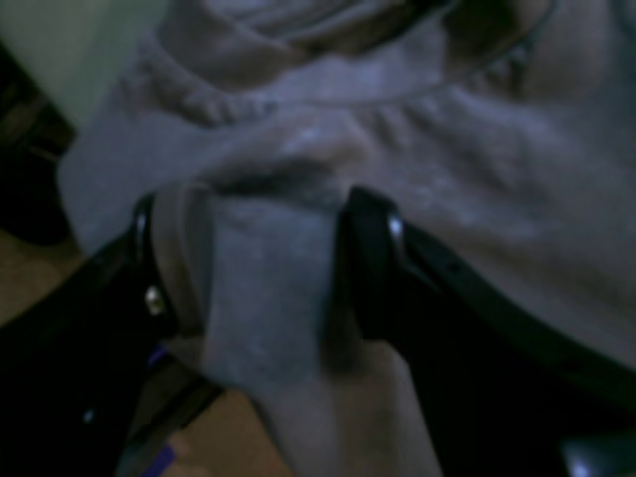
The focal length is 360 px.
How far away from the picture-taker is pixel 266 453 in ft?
2.90

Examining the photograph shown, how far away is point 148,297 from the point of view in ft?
0.27

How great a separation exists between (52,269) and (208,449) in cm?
63.8

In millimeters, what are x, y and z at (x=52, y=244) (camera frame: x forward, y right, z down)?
(924, -732, 18)

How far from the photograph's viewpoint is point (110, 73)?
0.17 m

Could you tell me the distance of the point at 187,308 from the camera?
8.8 centimetres

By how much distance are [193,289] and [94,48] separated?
153mm

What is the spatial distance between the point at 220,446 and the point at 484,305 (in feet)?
3.27

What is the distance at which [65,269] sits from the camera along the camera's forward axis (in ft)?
3.04

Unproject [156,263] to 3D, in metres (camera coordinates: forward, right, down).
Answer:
(0.082, -0.038, 0.006)

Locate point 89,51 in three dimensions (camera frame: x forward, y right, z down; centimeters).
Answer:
(16.6, -11.2, -9.2)

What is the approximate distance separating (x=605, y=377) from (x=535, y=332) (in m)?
0.01

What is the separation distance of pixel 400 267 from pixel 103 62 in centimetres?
17.4

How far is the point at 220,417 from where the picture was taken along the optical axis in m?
0.89

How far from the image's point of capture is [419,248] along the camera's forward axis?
8.4 centimetres

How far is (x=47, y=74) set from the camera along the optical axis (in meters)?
0.17

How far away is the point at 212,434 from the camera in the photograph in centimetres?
88.2
